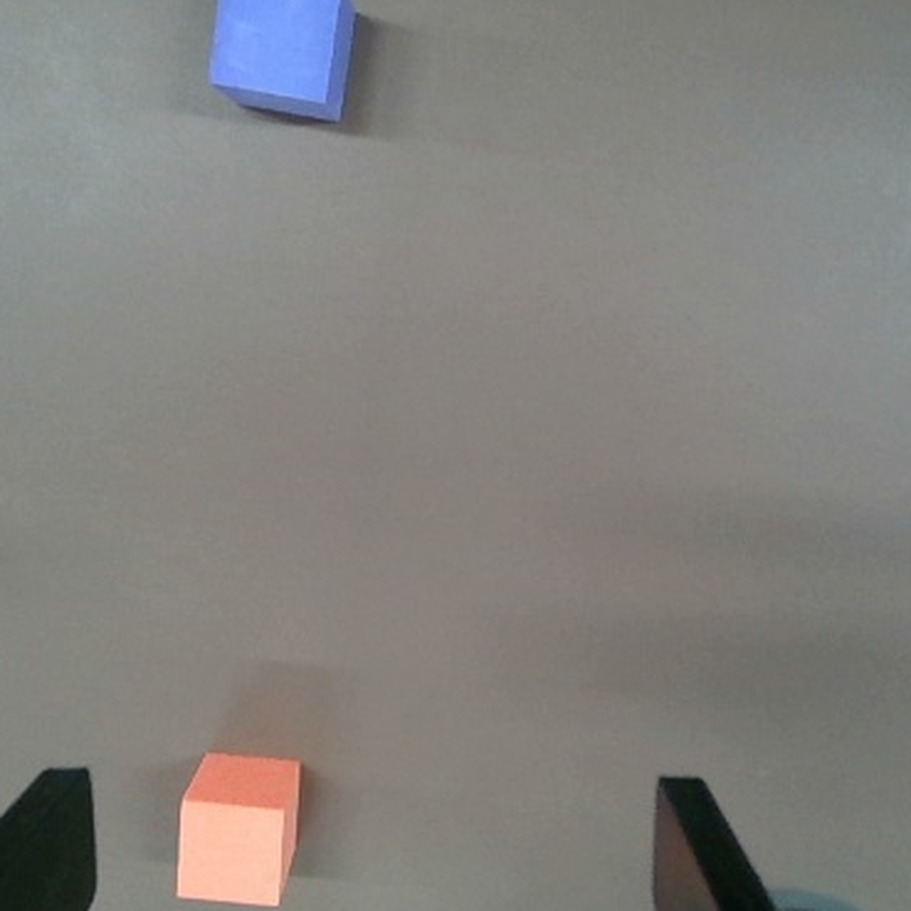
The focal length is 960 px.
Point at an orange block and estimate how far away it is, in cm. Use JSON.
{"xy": [238, 806], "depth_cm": 55.1}
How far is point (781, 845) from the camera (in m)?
0.62
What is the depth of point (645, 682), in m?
0.60
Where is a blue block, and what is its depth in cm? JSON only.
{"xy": [282, 20], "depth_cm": 46.9}
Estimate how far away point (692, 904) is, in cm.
12.6
